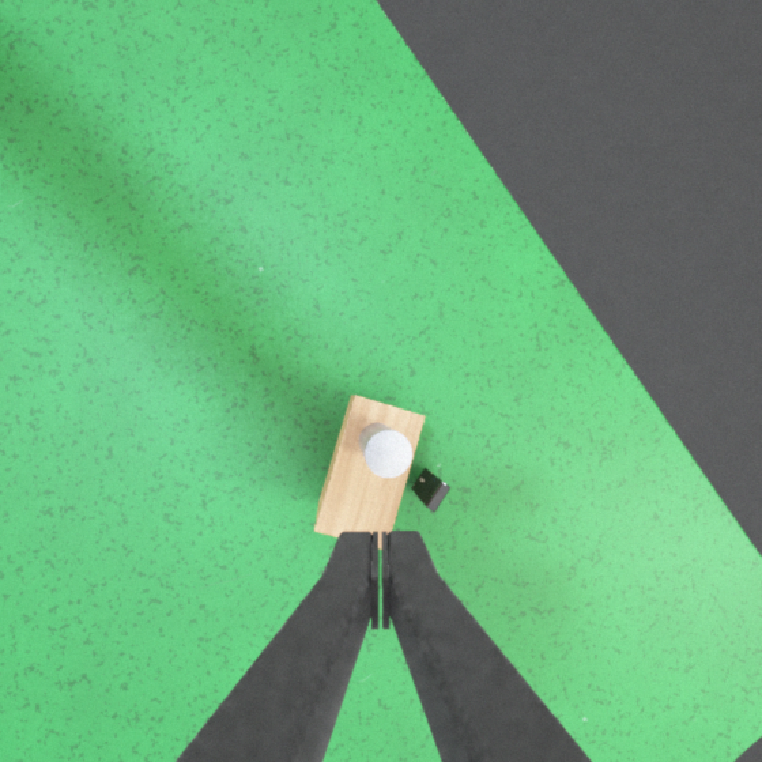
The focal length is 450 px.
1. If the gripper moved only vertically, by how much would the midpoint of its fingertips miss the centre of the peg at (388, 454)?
2cm.
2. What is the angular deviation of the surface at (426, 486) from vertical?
0°.
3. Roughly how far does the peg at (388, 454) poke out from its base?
5cm.
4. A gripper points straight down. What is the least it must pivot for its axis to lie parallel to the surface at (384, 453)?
90°.
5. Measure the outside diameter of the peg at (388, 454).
2cm.
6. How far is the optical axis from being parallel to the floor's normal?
6°.
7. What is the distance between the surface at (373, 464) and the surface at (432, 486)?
9cm.
